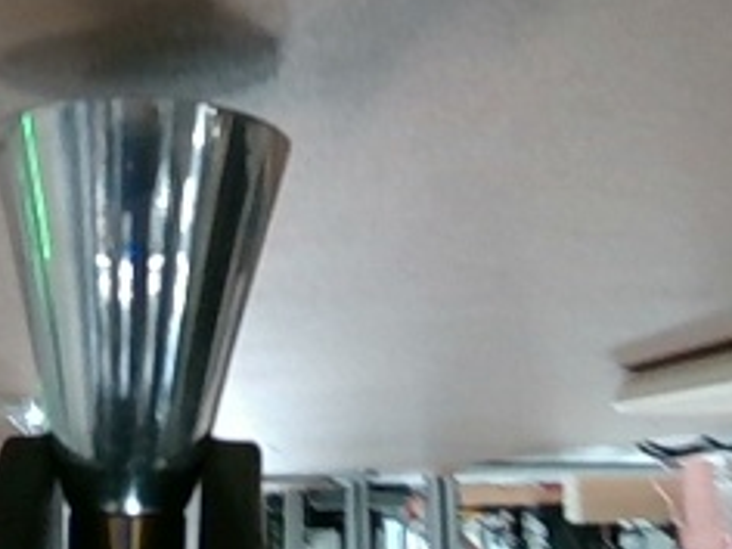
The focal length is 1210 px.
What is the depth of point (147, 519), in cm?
14.1
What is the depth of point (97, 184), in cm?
14.1
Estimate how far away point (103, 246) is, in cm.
14.2
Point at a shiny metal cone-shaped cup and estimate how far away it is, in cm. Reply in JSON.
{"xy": [141, 196], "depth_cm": 14.1}
